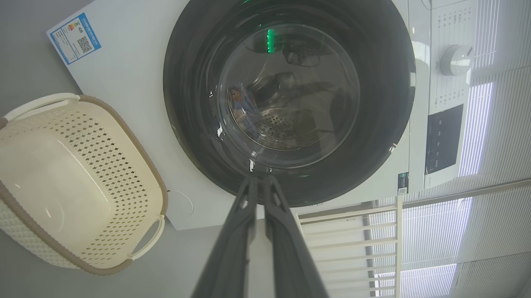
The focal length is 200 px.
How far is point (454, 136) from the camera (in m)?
0.42
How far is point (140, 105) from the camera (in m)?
0.45
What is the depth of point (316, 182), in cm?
46.4
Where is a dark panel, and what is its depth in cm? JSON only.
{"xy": [443, 138], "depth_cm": 42.5}
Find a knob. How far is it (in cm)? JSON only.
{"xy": [456, 59], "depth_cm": 34.5}
